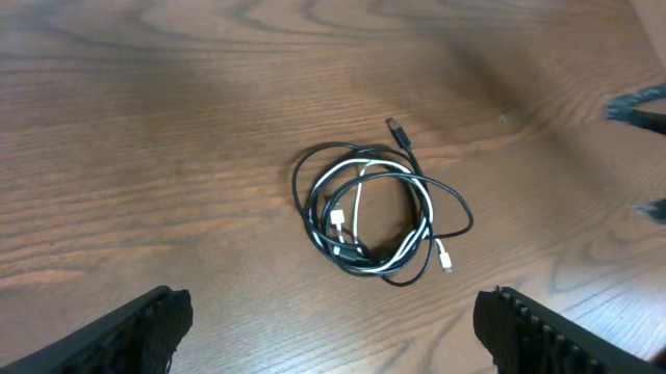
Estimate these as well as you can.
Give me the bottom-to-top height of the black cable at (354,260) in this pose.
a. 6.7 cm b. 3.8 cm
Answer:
b
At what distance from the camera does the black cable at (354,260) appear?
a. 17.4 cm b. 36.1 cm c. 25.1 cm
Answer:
b
